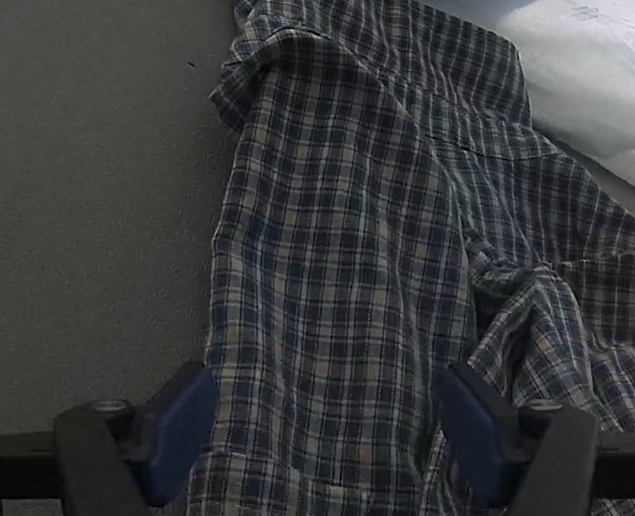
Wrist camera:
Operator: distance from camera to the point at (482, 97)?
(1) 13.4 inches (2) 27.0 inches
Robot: 1
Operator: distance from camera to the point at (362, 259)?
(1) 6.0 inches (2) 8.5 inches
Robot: 2
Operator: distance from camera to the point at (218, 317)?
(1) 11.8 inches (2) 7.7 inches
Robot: 2
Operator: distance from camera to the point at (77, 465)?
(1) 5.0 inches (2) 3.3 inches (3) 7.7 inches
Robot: 2
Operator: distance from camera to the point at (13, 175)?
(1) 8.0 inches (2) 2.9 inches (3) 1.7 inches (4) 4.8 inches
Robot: 1
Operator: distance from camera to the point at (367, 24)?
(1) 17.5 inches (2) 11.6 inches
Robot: 2
